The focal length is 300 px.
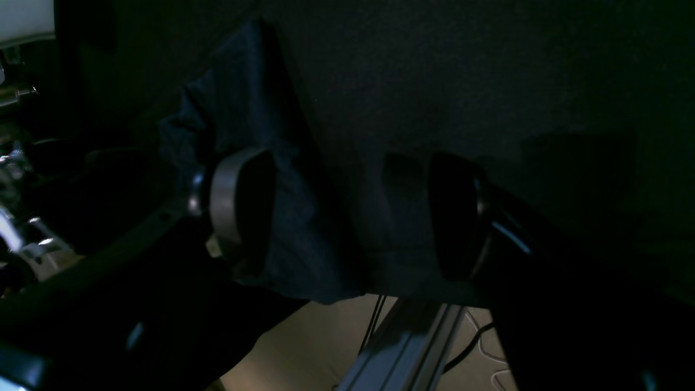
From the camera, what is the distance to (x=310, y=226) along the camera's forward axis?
231 millimetres

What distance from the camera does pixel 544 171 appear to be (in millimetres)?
160

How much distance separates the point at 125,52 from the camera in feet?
1.113

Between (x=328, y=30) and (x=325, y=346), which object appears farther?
(x=325, y=346)

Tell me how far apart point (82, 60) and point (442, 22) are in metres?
0.493

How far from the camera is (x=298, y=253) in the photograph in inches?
9.86

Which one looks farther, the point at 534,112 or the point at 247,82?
the point at 247,82

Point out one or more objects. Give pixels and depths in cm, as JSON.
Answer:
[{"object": "aluminium rail", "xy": [407, 342], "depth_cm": 30.6}, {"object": "shirt", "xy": [250, 108], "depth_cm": 23.5}]

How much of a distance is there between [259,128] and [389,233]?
130 millimetres

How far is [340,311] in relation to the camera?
1.539 m

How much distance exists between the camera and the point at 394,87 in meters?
0.186

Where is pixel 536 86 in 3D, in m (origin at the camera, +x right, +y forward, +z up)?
(0.093, 0.147, 0.055)

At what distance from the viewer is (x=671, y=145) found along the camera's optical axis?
129mm

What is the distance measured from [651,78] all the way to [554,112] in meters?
0.036

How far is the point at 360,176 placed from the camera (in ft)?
0.740

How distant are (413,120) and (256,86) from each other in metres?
0.121

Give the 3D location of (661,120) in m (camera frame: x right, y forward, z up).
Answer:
(0.136, 0.128, 0.033)
